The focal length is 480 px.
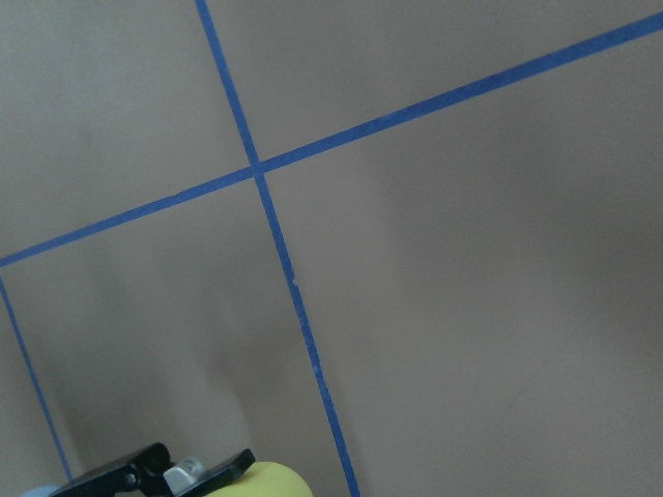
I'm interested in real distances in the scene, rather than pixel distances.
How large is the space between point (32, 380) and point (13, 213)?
0.627 ft

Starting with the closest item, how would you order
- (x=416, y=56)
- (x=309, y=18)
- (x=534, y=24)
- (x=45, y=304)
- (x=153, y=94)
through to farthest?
(x=534, y=24) → (x=416, y=56) → (x=309, y=18) → (x=153, y=94) → (x=45, y=304)

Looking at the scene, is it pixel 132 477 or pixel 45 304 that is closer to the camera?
pixel 132 477

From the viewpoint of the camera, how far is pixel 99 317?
528 millimetres

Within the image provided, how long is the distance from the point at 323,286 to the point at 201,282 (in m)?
0.130

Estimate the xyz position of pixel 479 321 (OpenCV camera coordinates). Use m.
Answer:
(0.112, 0.057, 0.363)

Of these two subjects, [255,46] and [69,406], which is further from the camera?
[69,406]

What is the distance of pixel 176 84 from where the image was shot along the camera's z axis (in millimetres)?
431

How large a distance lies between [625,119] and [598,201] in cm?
5.3

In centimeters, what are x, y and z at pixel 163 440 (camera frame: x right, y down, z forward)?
(-18.4, 21.1, 52.0)

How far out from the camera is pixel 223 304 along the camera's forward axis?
457mm

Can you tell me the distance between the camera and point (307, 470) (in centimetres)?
44.9

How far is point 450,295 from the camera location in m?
0.368

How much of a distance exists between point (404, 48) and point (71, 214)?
1.256ft

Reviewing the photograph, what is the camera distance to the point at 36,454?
573 millimetres

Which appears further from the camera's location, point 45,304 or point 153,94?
point 45,304

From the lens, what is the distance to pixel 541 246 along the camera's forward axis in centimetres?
33.6

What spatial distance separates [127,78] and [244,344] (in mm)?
276

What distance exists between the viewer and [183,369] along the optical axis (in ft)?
1.620

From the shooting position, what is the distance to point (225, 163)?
42.3cm

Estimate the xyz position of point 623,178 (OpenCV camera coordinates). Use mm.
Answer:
(188, -44, 308)

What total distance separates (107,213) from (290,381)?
0.254m

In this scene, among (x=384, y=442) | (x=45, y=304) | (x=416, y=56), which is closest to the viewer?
(x=416, y=56)
